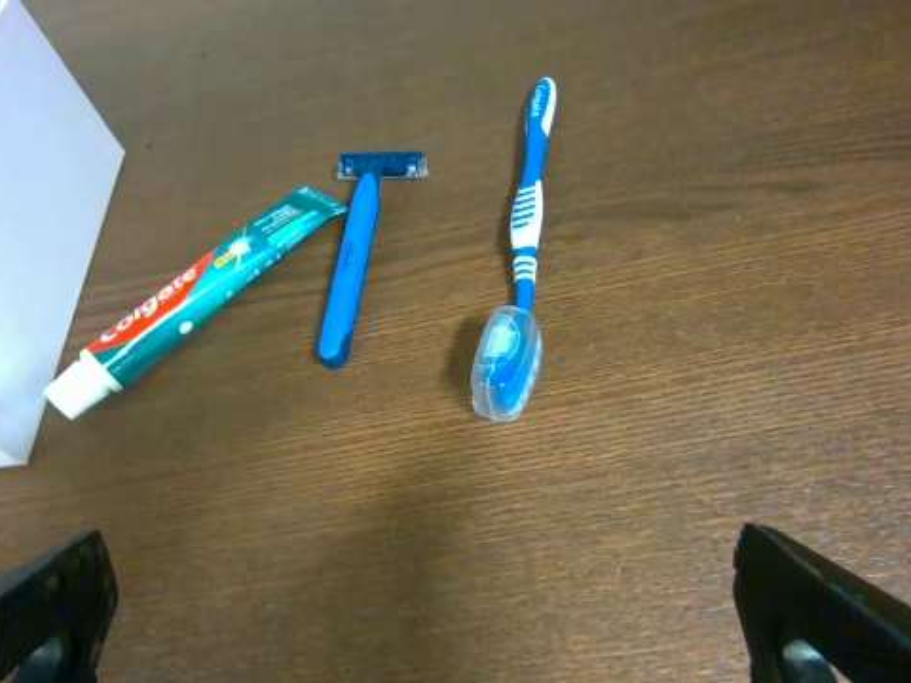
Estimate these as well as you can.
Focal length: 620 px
how far forward must the claw go to be level with the toothpaste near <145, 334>
Answer: 0.151 m.
The blue-and-white toothbrush near <503, 363> or the blue plastic razor near <365, 167> — which is the hand nearer to?
Answer: The blue-and-white toothbrush.
What lateral offset separates the toothpaste from the gripper's fingertips?
Answer: 0.106 m left.
